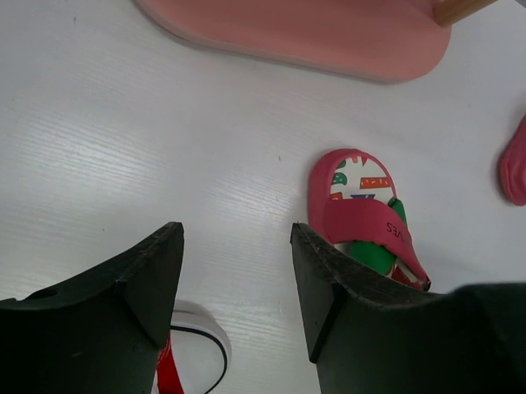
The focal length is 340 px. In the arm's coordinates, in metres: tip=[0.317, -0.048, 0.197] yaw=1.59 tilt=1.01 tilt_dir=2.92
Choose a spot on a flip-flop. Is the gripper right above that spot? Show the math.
Flip-flop: pixel (355, 208)
Going straight down, the gripper lands at: (174, 221)
Offset right in the image ≈ 0.160 m
Offset up in the image ≈ 0.012 m
Image right, in the arm's axes = (cos(yaw), sin(yaw)) = (cos(1.59), sin(1.59)) = (-0.019, 1.000)
Image up, in the arm's axes = (-sin(yaw), cos(yaw)) = (-1.000, -0.019)
Move = offset right * image right + offset up * image up = 0.160 * (-0.019, 1.000) + 0.012 * (-1.000, -0.019) = (-0.015, 0.160) m
Goal = tip + move = (0.317, -0.048) + (-0.015, 0.160) = (0.302, 0.112) m
Length of the move = sqrt((-0.015)^2 + 0.160^2) = 0.161 m
Lined up (within 0.02 m)? 0.161 >= 0.02, so no
